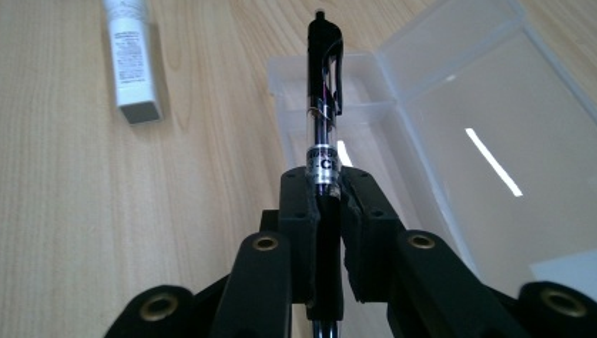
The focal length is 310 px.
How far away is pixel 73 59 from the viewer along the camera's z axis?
194 mm

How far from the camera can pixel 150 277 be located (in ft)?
0.471

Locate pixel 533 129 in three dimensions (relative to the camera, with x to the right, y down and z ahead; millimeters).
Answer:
(166, -28, 218)

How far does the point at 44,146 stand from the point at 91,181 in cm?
3.5

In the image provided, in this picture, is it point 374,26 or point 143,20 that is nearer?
point 143,20

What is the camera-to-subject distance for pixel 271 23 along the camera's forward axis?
0.763 ft

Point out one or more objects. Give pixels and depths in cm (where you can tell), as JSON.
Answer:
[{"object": "white stick", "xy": [131, 59], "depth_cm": 17.3}, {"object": "black pen", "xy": [324, 90], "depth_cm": 10.1}, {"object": "clear plastic case", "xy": [452, 133]}]

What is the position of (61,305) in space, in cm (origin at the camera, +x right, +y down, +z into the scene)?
(-10.3, 6.0, 13.4)

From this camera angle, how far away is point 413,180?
186 mm

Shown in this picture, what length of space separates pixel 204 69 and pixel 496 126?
8.01 inches

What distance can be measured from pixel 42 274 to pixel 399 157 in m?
0.194

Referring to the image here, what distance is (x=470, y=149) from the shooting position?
203mm

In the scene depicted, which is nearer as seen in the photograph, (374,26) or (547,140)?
(547,140)

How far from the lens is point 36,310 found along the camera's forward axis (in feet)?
0.434

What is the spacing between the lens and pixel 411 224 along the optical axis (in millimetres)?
173

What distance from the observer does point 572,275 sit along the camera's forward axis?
17.1 cm

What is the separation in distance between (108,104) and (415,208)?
0.189m

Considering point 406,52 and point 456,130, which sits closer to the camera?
point 456,130
